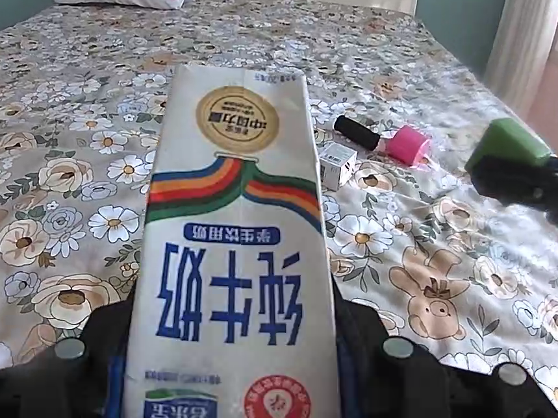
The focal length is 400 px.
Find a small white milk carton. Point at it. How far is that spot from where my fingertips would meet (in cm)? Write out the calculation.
Where the fingertips would meet: at (237, 278), depth ~ 13.1 cm
Small white milk carton: at (231, 366), depth ~ 7.8 cm
Ahead = object depth - fingertip depth = 7.8 - 13.1 = -5.3 cm
Right of the fingertips ~ -0.1 cm
Down from the fingertips ~ 0.6 cm
Total distance = sqrt(ahead**2 + right**2 + down**2) = sqrt((-5.3)**2 + (-0.1)**2 + 0.6**2) = 5.3 cm
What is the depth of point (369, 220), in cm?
53.5
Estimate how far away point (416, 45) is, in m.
1.439
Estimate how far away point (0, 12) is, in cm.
210.0
